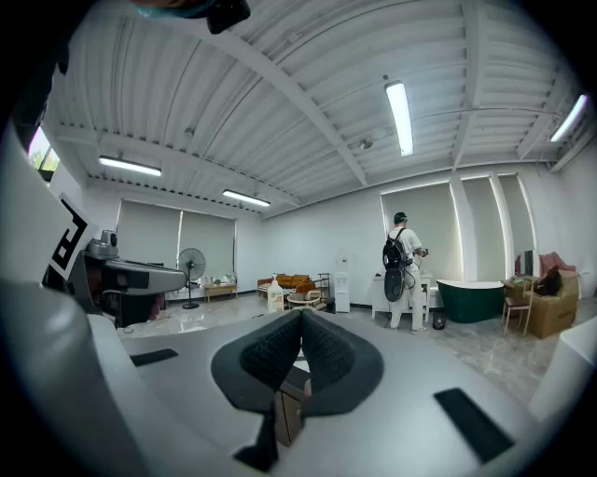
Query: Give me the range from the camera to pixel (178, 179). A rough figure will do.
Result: 2.6 metres
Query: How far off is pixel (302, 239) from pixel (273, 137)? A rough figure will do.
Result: 2.9 metres
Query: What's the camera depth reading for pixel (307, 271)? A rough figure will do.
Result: 4.0 metres
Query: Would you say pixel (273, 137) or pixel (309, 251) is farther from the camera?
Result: Pixel (309, 251)
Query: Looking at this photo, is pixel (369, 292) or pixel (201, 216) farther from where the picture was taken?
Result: Pixel (201, 216)
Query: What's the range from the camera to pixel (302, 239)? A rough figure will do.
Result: 4.2 metres
